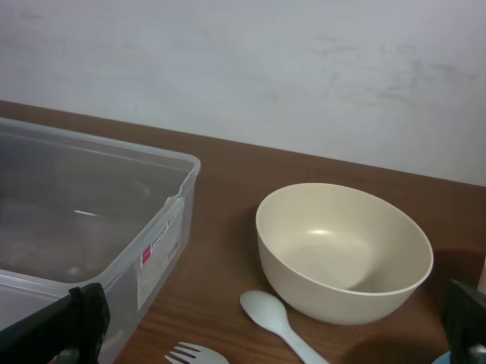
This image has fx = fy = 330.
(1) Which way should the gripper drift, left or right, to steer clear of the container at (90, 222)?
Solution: right
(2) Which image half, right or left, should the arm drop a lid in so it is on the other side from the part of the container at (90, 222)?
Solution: right
